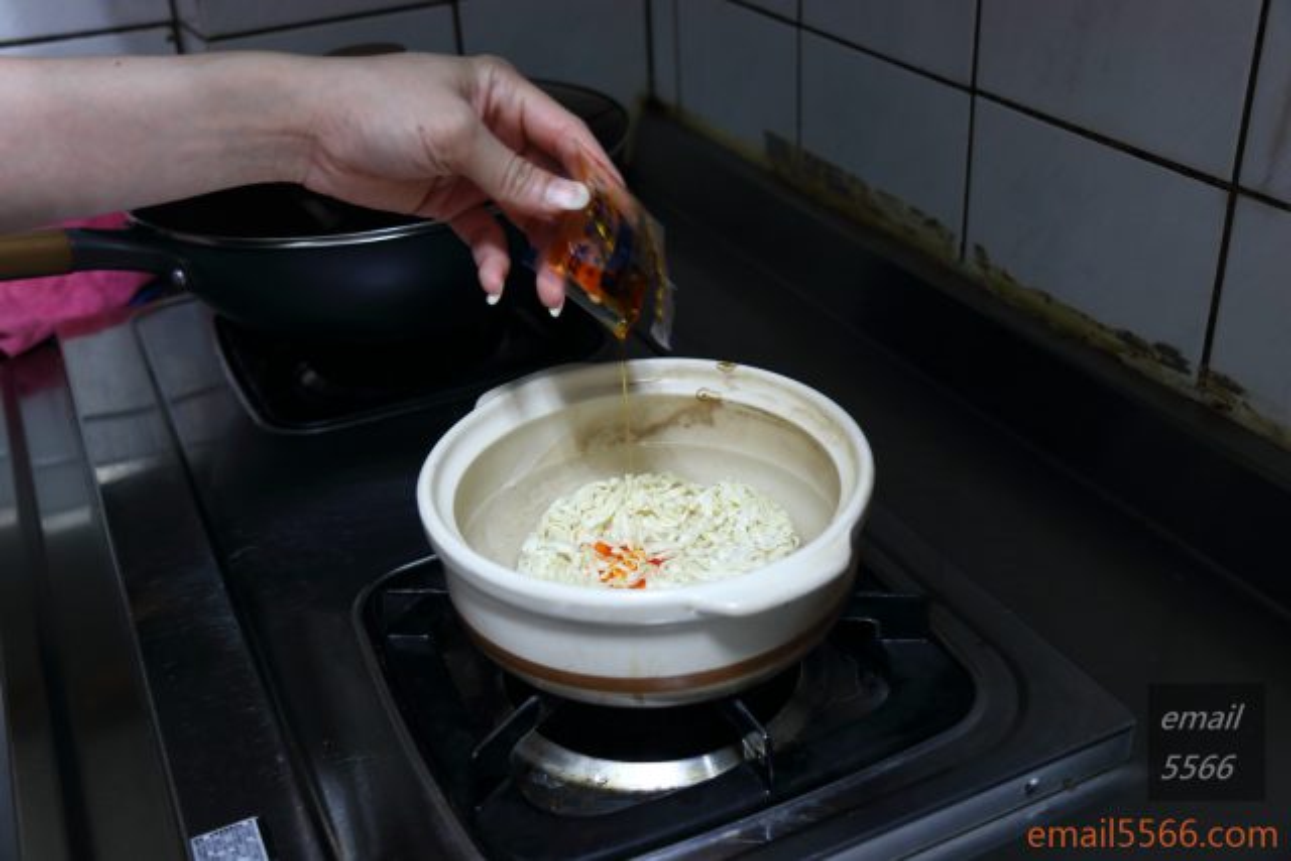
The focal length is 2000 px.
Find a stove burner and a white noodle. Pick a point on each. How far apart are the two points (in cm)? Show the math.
Stove burner: at (662, 745), depth ≈ 73.4 cm
White noodle: at (656, 533), depth ≈ 79.7 cm
Difference in the image plane ≈ 7.4 cm
Depth difference = 79.7 - 73.4 = 6.3 cm
Distance = sqrt(difference in the image plane^2 + depth difference^2) = sqrt(7.4^2 + 6.3^2) = 9.7 cm
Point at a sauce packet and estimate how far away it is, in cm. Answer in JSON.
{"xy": [614, 261], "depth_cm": 78.5}
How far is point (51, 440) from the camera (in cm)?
96.0
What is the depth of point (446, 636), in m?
0.802
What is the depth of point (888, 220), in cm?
98.4
